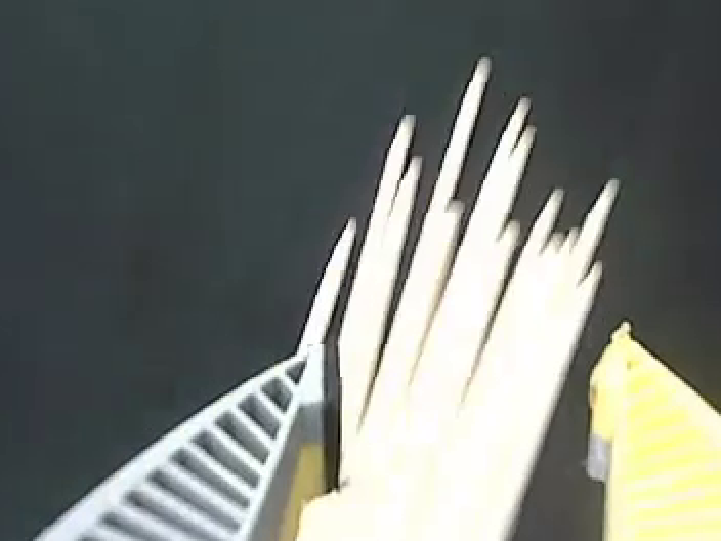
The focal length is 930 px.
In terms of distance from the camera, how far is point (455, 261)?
320 mm

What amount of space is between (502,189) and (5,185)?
0.180 m

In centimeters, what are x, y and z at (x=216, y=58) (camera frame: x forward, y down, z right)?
(35.3, -8.1, -5.5)

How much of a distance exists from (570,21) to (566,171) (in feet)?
0.208

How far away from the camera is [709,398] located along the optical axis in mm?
299

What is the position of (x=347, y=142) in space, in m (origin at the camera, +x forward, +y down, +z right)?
(0.338, -0.047, -0.005)

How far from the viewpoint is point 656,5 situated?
0.348m

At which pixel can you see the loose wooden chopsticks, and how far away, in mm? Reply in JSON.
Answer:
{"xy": [455, 234], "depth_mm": 323}

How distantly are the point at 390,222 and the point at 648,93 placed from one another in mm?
107

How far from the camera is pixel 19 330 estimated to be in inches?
12.73

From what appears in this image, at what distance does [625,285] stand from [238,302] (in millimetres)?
131

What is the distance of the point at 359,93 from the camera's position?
0.344m

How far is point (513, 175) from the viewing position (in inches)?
12.96

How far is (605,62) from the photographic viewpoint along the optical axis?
34.1 centimetres

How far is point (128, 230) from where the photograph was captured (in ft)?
1.091
